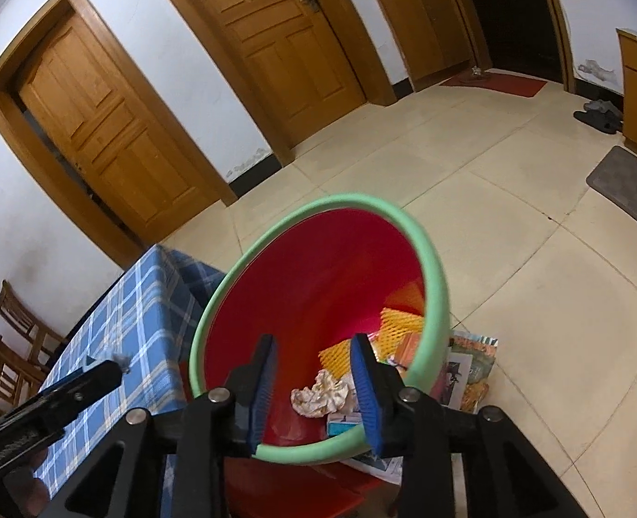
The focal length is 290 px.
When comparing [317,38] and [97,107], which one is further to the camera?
[317,38]

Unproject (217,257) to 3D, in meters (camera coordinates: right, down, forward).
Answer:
(-0.529, -0.010, 1.428)

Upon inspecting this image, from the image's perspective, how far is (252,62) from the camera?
150.8cm

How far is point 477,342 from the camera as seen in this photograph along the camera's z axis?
362mm

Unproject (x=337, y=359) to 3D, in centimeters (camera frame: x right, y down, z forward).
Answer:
(3.0, 15.0, 40.6)

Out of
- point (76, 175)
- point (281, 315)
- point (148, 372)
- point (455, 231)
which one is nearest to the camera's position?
point (148, 372)

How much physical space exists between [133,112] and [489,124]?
2.112m

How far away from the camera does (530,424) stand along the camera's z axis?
41.0cm

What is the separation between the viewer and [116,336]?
301 millimetres

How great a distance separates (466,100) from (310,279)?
178.1 cm

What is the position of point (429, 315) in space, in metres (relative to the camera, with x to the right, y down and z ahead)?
(0.069, 0.035, 0.165)

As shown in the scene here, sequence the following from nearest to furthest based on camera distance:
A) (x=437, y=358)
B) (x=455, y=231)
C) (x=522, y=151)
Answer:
(x=437, y=358), (x=455, y=231), (x=522, y=151)

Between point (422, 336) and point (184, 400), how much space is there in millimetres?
192

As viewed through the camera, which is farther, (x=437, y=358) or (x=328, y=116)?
(x=328, y=116)

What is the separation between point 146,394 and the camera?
20.5 centimetres

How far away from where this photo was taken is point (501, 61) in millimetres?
1563

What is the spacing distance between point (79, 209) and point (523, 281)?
2309 mm

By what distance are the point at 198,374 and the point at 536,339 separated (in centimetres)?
71.9

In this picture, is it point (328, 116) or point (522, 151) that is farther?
point (328, 116)

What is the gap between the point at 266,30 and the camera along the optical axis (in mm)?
1415

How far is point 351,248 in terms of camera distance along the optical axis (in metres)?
0.318

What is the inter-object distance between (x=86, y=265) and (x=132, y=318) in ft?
6.194

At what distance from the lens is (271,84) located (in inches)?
64.88
